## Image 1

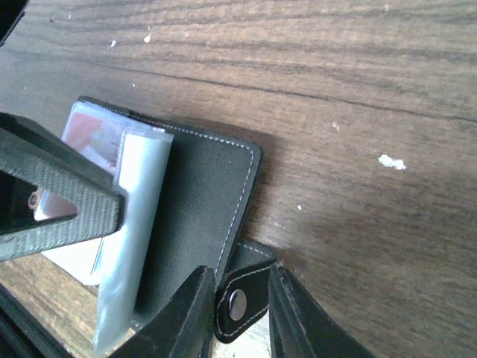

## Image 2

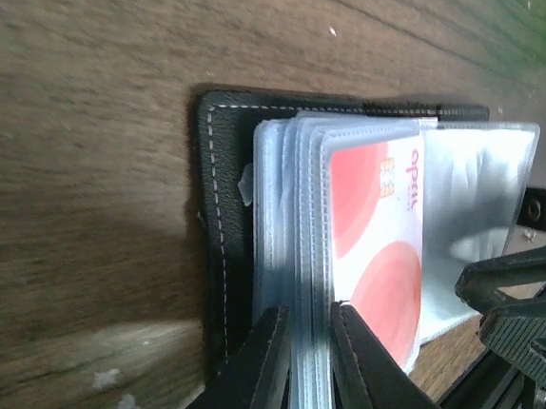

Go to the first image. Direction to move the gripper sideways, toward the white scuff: right.
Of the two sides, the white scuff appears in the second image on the left.
